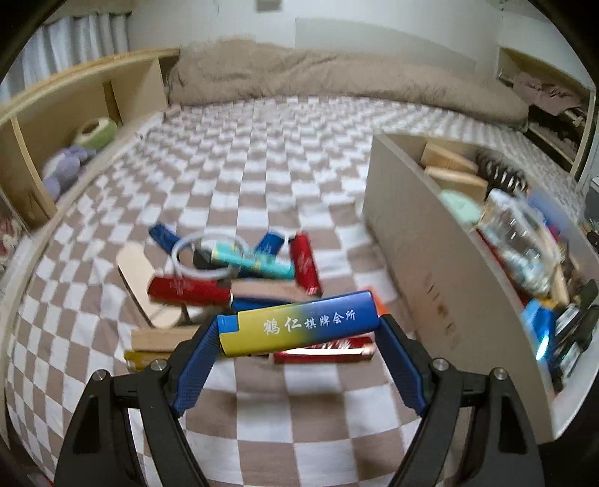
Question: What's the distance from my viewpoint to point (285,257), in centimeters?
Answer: Approximately 24.5 centimeters

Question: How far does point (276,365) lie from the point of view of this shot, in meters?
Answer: Approximately 0.164 meters

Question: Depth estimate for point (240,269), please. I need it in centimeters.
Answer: Approximately 20.8 centimeters

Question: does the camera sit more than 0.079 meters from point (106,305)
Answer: Yes

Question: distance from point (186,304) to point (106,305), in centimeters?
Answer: Approximately 10.7 centimeters

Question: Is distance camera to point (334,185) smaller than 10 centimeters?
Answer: No

